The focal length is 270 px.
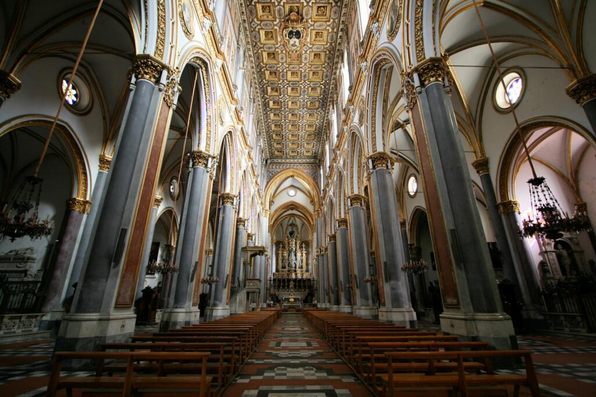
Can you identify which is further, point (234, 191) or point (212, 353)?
point (234, 191)

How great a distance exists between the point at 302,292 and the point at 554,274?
862 inches

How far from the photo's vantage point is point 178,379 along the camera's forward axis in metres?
2.20

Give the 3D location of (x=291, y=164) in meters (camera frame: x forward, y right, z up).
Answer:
(27.50, -0.68, 3.49)

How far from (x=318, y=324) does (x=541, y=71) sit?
11.9m

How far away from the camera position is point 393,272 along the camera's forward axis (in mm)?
8039

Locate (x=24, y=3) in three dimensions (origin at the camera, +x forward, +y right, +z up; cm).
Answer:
(695, -702, 503)

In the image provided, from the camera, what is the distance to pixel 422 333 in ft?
13.5

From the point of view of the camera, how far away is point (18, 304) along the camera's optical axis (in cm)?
1112

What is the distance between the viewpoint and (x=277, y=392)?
10.2 feet

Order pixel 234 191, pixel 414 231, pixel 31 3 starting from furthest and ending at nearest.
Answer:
1. pixel 414 231
2. pixel 234 191
3. pixel 31 3

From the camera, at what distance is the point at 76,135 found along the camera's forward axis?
409 inches

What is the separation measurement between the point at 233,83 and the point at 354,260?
9787 mm

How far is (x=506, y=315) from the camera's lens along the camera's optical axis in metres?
4.39

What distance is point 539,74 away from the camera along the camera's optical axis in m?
9.55

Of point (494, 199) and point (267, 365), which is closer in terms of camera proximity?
point (267, 365)

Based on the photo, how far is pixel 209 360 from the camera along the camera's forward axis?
399 cm

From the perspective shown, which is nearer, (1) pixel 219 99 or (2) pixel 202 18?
(2) pixel 202 18

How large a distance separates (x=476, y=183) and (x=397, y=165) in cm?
646

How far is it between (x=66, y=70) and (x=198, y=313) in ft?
31.6

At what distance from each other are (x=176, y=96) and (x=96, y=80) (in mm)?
6482

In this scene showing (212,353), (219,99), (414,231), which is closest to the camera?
(212,353)

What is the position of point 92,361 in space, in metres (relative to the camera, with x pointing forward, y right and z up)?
(4.03, -3.06, -2.43)
